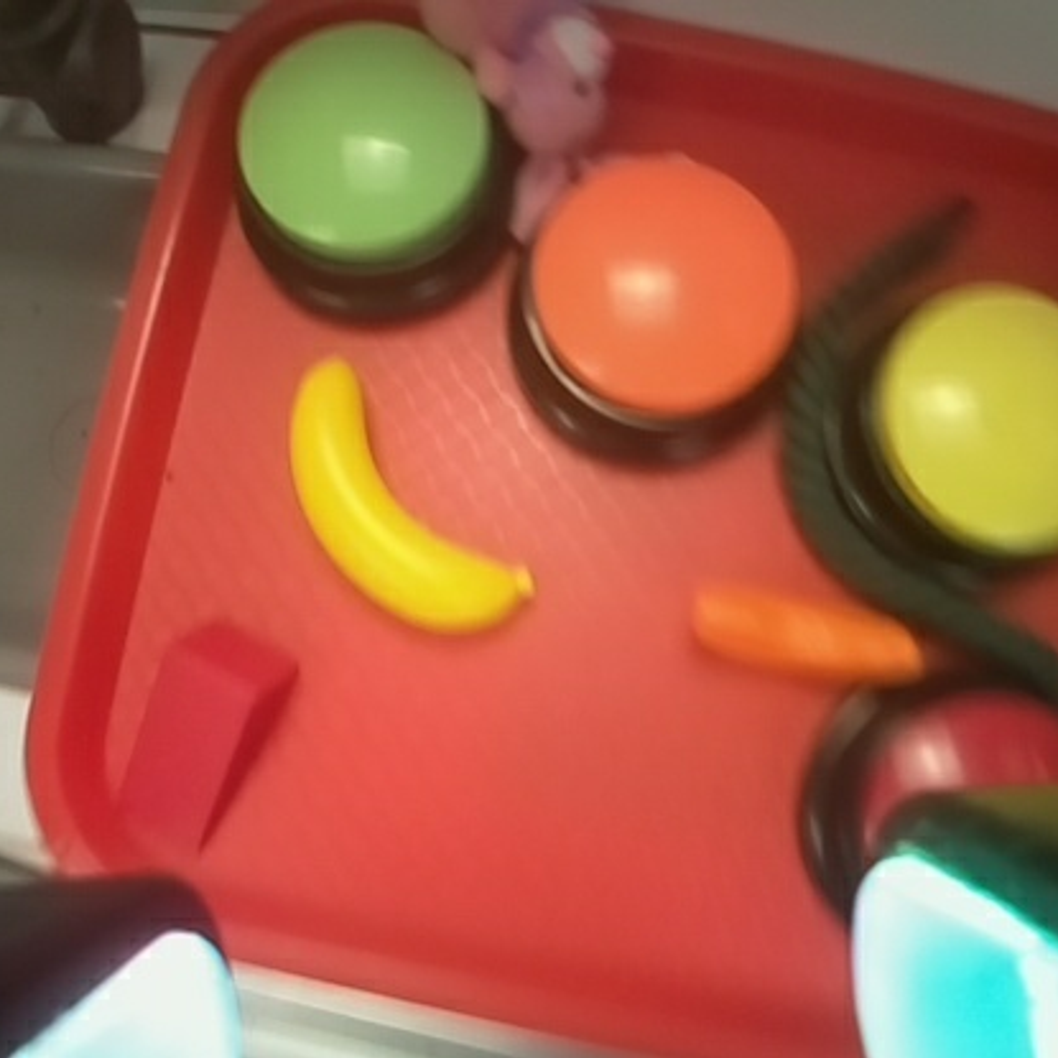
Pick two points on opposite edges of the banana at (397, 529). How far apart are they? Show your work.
Real size ≈ 8.1 cm
Edge pixels: (294, 410), (482, 628)
Apparent size = √((482 - 294)² + (628 - 410)²) = 288 px
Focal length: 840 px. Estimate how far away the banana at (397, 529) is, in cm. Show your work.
Depth = focal length × real size / apparent size = 840 × 8.1 / 288 = 23.6 cm
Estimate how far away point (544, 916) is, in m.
0.241
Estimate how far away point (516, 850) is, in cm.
24.2
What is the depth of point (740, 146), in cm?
25.6
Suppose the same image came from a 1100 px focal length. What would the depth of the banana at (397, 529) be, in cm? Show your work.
Depth = focal length × real size / apparent size = 1100 × 8.1 / 288 = 30.9 cm
